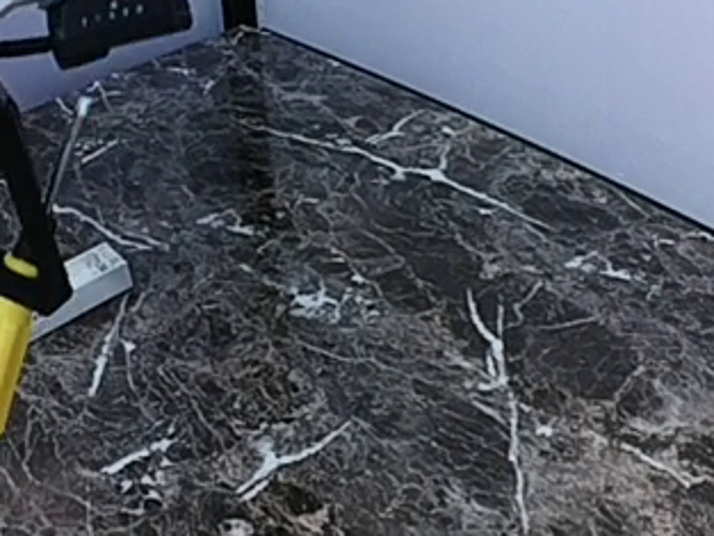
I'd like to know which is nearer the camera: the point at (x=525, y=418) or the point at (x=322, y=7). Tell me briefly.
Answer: The point at (x=525, y=418) is nearer.
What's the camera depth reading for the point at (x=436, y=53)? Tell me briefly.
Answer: It's about 68.1 cm away.
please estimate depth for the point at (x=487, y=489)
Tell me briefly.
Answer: I'd say 36.2 cm.
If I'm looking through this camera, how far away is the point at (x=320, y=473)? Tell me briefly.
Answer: Estimated at 37.3 cm.
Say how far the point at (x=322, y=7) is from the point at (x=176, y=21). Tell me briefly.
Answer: Close to 52.6 cm.
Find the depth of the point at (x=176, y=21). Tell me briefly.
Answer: Approximately 27.2 cm.
